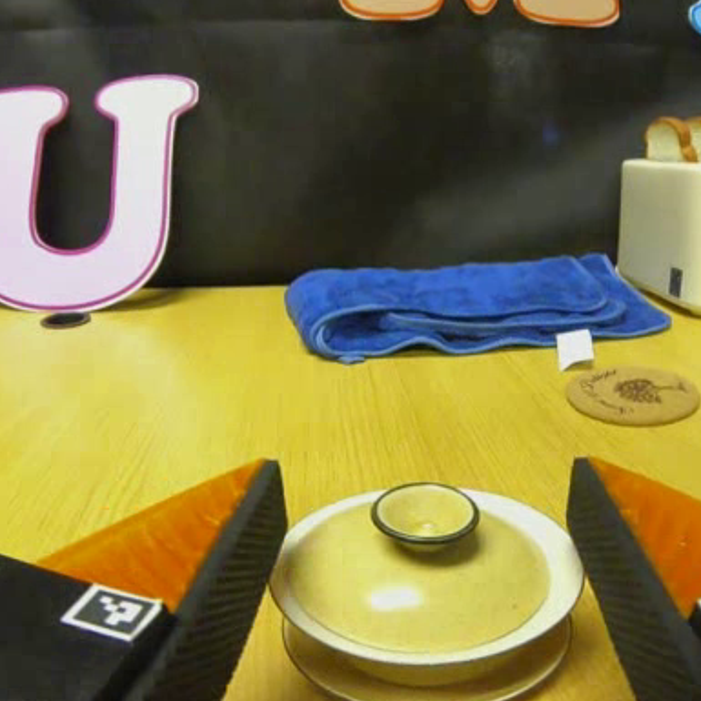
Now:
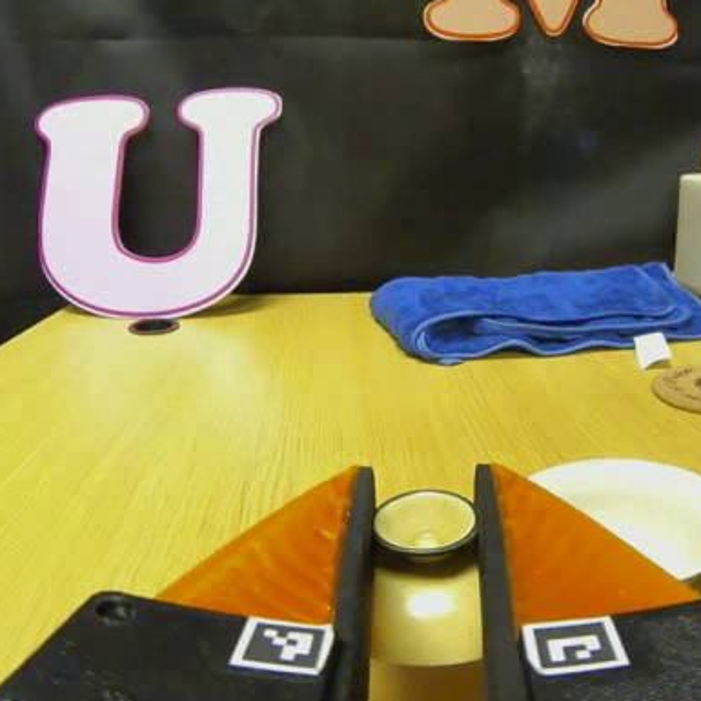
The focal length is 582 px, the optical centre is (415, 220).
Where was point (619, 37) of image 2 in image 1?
[554, 14]
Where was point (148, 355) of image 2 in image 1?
[58, 349]
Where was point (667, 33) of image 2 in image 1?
[606, 11]
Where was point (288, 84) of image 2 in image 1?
[206, 71]
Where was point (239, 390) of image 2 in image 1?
[143, 385]
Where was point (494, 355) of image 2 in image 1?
[399, 353]
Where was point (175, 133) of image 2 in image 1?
[93, 123]
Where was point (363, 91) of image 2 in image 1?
[281, 76]
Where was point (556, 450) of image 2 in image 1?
[435, 460]
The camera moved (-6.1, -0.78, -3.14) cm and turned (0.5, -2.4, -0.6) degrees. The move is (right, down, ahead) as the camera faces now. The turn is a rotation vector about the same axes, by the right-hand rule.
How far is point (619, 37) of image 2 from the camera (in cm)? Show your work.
Match in image 1: (554, 14)
Lens distortion: too large to triangulate
Estimated depth ≈ 66.8 cm
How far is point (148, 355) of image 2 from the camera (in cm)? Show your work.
Match in image 1: (58, 349)
Lens distortion: too large to triangulate
Estimated depth ≈ 46.6 cm
